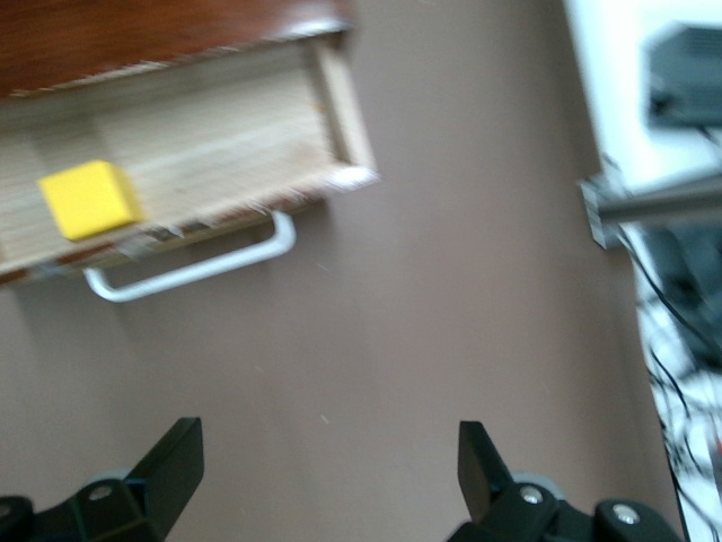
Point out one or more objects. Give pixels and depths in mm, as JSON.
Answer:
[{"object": "handle", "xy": [193, 272], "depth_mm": 458}]

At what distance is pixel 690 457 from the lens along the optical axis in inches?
24.67

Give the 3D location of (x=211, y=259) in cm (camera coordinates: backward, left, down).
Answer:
(-50.6, 17.7, -1.6)

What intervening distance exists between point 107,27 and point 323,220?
0.283 meters

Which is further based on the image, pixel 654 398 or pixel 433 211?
pixel 654 398

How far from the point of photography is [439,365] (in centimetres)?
56.6

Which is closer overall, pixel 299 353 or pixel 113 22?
pixel 113 22

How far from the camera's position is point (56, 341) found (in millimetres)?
480

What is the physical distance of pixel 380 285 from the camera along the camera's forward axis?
1.796 ft

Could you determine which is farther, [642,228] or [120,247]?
[642,228]

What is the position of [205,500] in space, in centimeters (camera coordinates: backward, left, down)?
(-51.8, 18.9, 27.3)

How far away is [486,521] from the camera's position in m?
0.094

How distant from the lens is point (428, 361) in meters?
0.563

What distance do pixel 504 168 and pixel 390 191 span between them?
0.157 m

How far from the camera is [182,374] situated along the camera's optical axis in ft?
1.666

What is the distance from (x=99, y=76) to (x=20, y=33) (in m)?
0.053

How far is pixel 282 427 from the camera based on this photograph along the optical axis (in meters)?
0.532

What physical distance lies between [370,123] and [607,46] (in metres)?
0.315
